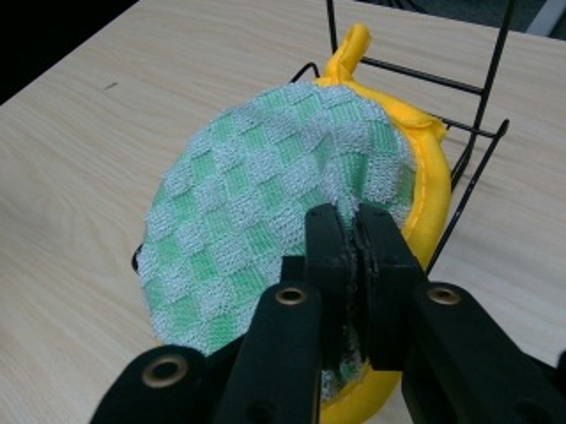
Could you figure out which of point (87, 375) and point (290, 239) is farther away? Point (87, 375).
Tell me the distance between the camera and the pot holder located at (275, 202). 11.7 centimetres.
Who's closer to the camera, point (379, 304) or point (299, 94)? Point (379, 304).
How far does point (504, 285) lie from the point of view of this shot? 21.7 centimetres.
